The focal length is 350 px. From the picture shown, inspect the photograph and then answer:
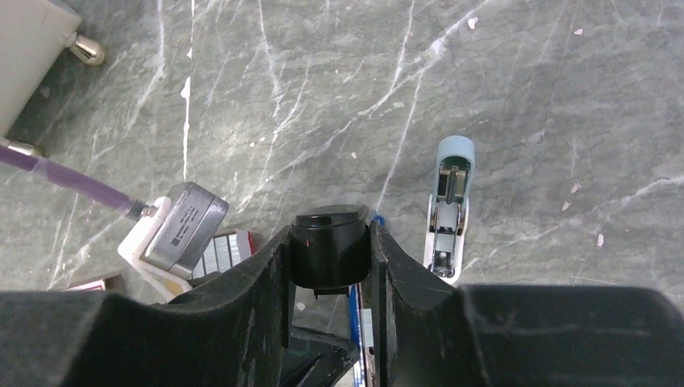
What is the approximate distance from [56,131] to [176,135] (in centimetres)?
15.0

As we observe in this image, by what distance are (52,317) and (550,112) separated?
11.61 inches

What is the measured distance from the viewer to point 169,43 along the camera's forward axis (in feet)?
1.130

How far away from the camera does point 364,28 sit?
0.298 m

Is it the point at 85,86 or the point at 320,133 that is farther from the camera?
the point at 85,86

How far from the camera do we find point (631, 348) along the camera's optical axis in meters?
0.030

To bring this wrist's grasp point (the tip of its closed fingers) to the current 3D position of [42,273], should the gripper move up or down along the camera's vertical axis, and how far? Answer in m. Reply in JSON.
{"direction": "down", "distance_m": 0.065}

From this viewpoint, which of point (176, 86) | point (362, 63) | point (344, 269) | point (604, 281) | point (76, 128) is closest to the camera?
point (344, 269)

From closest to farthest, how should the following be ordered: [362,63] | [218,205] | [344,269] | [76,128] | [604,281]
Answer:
1. [344,269]
2. [218,205]
3. [604,281]
4. [362,63]
5. [76,128]

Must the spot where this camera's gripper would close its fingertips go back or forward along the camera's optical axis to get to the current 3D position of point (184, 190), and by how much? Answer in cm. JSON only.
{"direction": "forward", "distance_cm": 1.8}

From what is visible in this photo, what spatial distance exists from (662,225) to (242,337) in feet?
0.934

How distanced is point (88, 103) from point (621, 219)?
1.604 feet

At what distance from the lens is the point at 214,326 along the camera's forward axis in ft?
0.191

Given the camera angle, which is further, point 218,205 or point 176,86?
point 176,86

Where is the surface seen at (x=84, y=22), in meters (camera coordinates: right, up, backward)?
(-0.285, 0.183, -0.373)

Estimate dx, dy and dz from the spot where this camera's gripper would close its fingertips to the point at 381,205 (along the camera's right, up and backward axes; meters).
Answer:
(0.032, 0.007, -0.130)

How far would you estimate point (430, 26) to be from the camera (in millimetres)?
285

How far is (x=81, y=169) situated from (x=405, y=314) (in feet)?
1.345

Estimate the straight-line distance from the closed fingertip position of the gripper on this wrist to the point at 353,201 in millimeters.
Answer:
137

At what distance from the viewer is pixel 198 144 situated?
0.325m

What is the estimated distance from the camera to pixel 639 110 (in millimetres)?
244

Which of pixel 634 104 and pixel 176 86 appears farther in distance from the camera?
pixel 176 86

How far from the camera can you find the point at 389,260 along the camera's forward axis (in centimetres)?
10.2

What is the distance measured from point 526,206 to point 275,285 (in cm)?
21.5

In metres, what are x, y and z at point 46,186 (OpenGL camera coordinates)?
(-0.317, 0.005, -0.363)

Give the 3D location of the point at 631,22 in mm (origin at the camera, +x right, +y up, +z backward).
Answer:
(205, 122, -251)

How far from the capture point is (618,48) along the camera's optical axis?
251 millimetres
